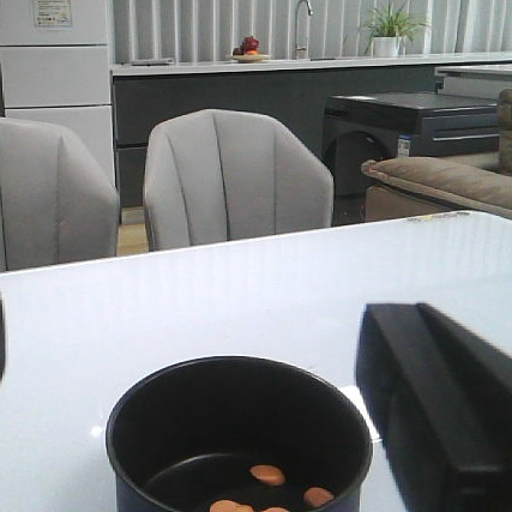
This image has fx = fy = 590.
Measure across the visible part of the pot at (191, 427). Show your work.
True size: about 16.3 cm
Opposite edges: (107, 434), (368, 434)
Size in the image = 368 - 107 = 261 px
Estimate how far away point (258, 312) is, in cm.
73.1
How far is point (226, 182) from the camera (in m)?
1.467
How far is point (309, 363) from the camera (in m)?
0.618
